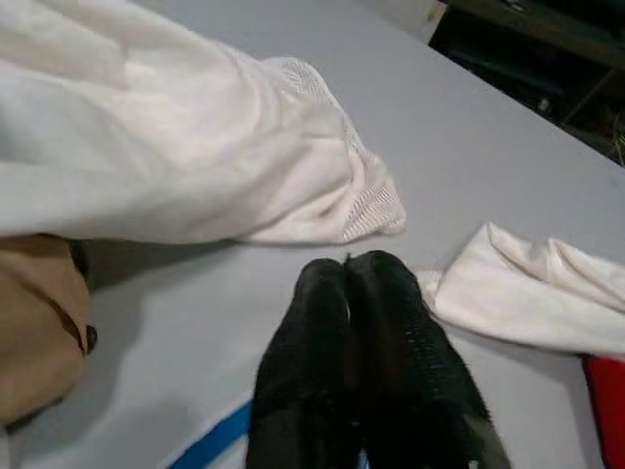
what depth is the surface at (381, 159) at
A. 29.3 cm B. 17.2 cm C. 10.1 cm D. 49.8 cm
A
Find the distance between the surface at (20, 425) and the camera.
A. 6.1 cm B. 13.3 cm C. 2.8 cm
B
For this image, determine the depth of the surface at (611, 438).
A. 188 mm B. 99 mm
A
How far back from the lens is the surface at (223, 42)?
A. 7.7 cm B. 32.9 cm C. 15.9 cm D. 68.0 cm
B
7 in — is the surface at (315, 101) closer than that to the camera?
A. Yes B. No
B
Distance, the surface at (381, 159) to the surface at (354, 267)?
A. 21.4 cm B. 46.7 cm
A
